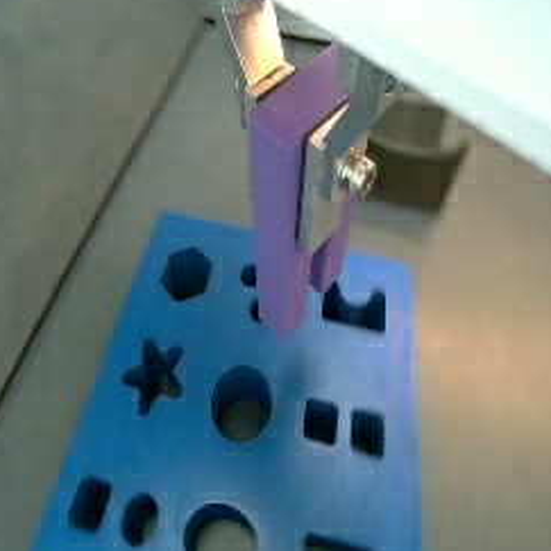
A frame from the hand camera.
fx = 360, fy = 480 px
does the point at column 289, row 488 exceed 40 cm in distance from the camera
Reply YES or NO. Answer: NO
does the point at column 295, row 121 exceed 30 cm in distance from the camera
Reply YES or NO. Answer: NO
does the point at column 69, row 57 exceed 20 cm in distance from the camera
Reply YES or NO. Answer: YES
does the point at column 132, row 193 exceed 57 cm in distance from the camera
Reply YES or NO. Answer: NO
